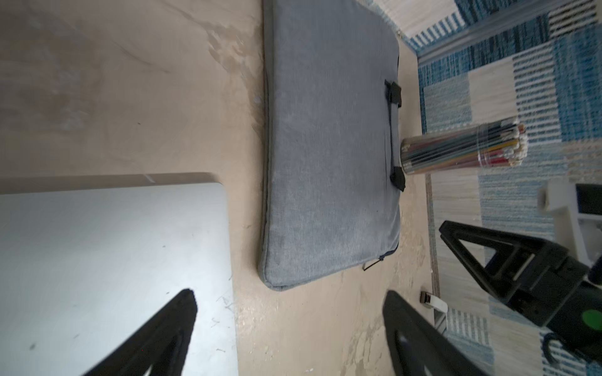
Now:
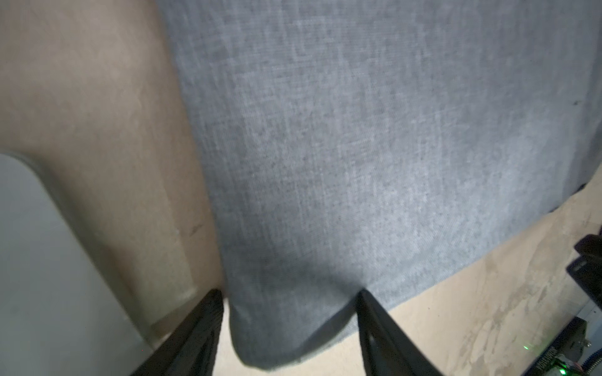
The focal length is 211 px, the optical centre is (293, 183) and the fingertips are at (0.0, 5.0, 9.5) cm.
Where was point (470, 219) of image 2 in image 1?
[344, 244]
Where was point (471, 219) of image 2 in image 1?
[345, 244]
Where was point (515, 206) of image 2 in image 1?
[362, 247]
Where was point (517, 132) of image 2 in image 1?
[357, 215]
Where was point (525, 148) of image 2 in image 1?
[361, 222]
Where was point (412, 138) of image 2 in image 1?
[326, 207]
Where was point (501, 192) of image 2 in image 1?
[355, 237]
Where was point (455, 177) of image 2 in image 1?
[338, 224]
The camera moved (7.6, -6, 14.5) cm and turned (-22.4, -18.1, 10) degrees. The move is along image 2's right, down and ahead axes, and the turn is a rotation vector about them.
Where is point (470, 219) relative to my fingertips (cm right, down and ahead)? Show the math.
Match in image 1: (344, 244)
Lens distortion: small, but non-square pixels can throw off triangulation
Depth ≈ 10.1 cm
Right of the camera = (x - centre x) · depth / focal length = (470 - 293) · 10.1 / 211 = 8.5 cm
Down from the camera = (y - centre y) · depth / focal length = (219 - 183) · 10.1 / 211 = 1.7 cm
Offset = (right, down, depth) - fingertips = (8.5, 1.7, 10.1) - (0.0, 5.0, 9.5) = (8.5, -3.3, 0.6) cm
Between the fingers? no
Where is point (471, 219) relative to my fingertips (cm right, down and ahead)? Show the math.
Match in image 1: (345, 244)
Lens distortion: small, but non-square pixels can throw off triangulation
Depth ≈ 10.1 cm
Right of the camera = (x - centre x) · depth / focal length = (471 - 293) · 10.1 / 211 = 8.5 cm
Down from the camera = (y - centre y) · depth / focal length = (219 - 183) · 10.1 / 211 = 1.7 cm
Offset = (right, down, depth) - fingertips = (8.5, 1.7, 10.1) - (0.0, 5.0, 9.5) = (8.5, -3.3, 0.6) cm
Between the fingers? no
